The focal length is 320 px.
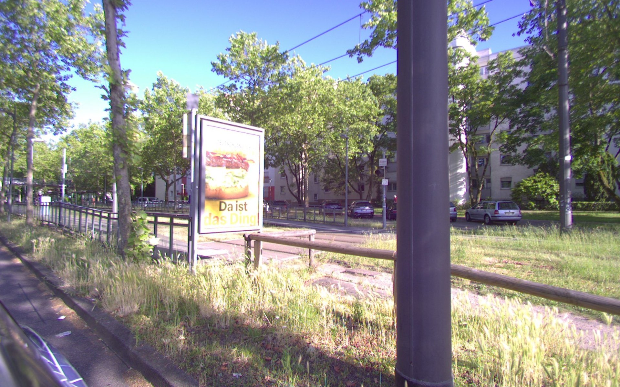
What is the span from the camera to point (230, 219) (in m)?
5.73

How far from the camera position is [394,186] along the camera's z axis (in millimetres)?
46439

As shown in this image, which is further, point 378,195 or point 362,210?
point 378,195

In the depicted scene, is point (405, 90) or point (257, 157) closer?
point (405, 90)

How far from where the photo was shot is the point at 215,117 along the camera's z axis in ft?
18.1

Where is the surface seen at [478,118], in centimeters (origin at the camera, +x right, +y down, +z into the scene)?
(1547, -644, 2882)

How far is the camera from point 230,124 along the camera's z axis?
5798mm

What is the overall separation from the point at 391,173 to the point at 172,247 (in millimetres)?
40868

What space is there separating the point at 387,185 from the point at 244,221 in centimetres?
4280

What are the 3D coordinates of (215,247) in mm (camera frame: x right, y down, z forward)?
(-2635, 1561, 9439)

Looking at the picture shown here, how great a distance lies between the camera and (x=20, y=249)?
887 centimetres

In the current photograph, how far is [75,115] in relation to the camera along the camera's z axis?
2546 centimetres

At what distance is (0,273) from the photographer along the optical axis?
645 centimetres

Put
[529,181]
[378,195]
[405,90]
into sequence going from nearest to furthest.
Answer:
[405,90] → [529,181] → [378,195]

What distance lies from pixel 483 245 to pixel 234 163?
7.92 m

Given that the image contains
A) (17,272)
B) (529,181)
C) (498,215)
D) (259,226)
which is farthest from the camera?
(529,181)

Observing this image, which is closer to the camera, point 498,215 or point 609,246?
point 609,246

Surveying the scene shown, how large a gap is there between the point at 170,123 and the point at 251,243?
71.2ft

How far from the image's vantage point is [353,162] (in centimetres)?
3970

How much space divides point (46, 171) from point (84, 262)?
71405mm

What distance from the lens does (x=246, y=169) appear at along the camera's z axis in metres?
5.95

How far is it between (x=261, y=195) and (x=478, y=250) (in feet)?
20.8

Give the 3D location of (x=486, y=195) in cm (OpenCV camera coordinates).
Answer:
(2191, 43, 3901)
